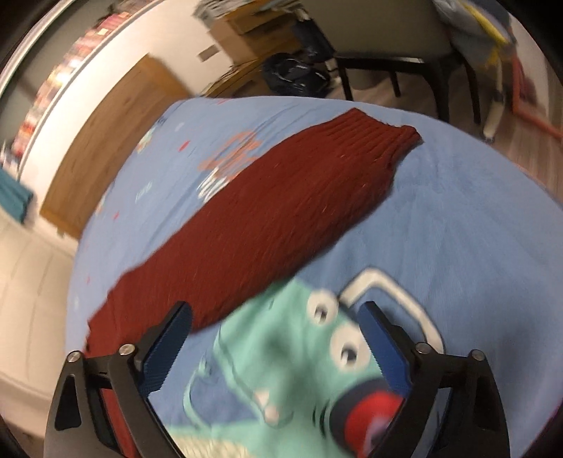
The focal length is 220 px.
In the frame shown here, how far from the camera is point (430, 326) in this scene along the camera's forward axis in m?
0.10

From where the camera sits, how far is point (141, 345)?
67mm

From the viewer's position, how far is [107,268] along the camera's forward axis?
432 mm

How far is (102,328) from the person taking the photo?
9.79 inches

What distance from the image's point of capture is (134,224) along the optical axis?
0.43 meters

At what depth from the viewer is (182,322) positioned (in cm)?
9.5

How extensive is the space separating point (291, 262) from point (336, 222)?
44 millimetres

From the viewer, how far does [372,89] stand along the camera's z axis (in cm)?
103.1

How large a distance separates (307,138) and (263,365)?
0.22 m

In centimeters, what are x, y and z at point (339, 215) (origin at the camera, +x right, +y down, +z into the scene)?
(4.5, -1.9, 15.4)

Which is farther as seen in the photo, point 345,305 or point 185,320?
point 345,305

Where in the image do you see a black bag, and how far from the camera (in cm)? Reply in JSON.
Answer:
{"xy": [296, 74], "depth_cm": 113.1}

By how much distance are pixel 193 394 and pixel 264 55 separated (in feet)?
5.66

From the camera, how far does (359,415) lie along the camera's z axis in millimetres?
88

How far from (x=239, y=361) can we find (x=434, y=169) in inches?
8.45

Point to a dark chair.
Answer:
(398, 67)

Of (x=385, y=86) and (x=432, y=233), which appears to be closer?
(x=432, y=233)

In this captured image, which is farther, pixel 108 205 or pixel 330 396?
pixel 108 205

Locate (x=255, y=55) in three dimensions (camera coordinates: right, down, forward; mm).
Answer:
(-150, -1270, 1081)
